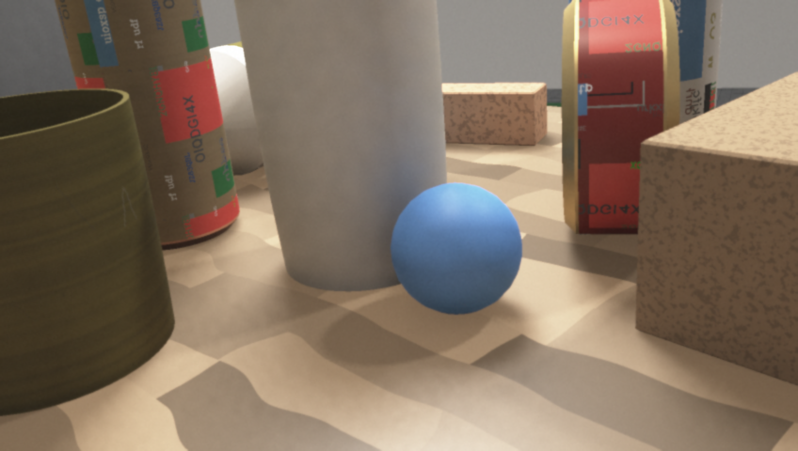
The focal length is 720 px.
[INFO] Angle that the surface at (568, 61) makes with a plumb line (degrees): 28°
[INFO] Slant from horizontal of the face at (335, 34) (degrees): 90°
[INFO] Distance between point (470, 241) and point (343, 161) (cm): 5.1 centimetres
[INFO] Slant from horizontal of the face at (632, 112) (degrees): 77°
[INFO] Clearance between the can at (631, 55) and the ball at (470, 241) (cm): 2.5 centimetres
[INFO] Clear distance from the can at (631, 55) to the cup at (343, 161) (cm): 4.0 centimetres
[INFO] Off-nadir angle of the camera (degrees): 69°
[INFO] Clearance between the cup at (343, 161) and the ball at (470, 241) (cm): 0.6 centimetres
